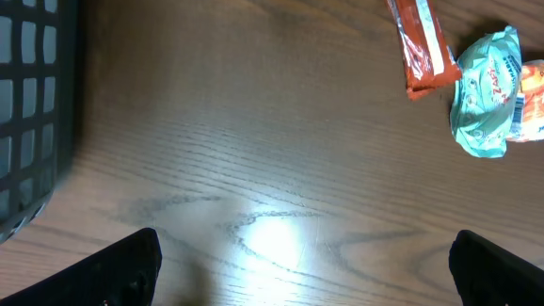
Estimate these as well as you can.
In the gripper frame, what is the left/right and up/down move toward the teal packet at [490, 59]?

Right by 162 mm, up by 18 mm

Am I, at my fingertips, closer than 570 mm to the orange packet at [542, 104]? Return a boolean.

True

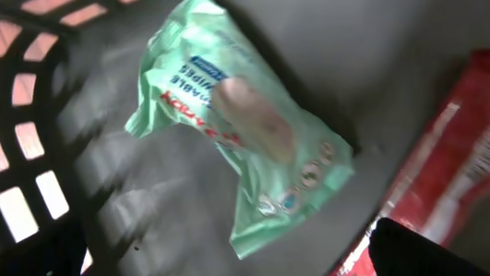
In the gripper frame, what is the left/right and up/down move toward the green wipes packet at [211, 90]?

Left by 6 mm, up by 25 mm

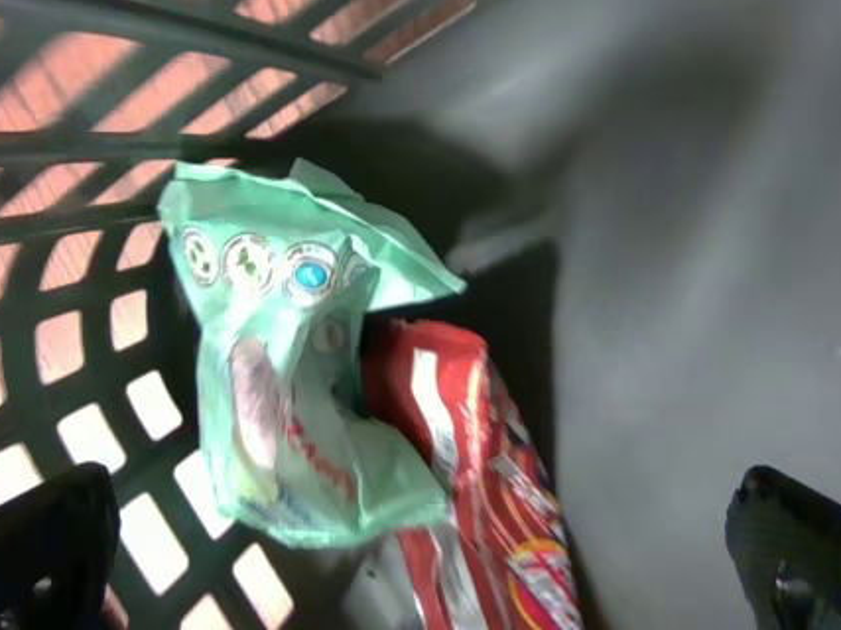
In the gripper frame, what is the left/right and up/down move toward the green wipes packet at [298, 256]?

Left by 25 mm, up by 15 mm

